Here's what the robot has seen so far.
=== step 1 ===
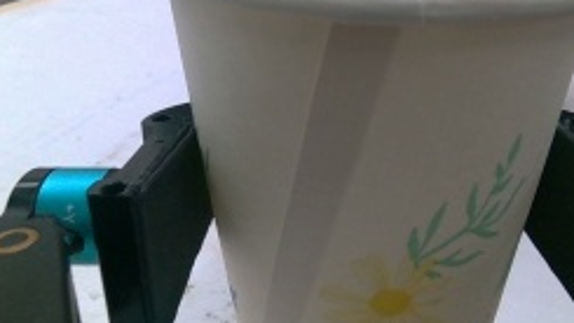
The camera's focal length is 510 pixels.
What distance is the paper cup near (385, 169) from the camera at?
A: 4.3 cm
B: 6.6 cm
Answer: B
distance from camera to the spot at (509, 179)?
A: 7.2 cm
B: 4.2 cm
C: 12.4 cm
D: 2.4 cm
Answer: A
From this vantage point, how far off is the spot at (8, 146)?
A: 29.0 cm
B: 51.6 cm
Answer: A
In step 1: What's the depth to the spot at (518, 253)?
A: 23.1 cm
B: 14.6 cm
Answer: A
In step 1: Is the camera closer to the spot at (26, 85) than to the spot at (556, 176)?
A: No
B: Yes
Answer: A
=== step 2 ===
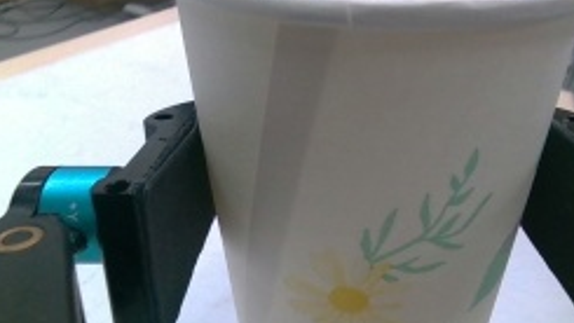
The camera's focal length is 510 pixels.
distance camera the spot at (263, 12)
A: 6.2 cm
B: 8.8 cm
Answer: A
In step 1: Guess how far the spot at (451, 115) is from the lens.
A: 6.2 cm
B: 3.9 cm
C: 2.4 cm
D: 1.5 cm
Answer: A
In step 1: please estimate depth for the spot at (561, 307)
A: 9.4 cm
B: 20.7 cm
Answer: B
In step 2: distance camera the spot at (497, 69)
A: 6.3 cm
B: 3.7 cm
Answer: A
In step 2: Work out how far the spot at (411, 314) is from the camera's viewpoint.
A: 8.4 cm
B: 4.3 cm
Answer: A
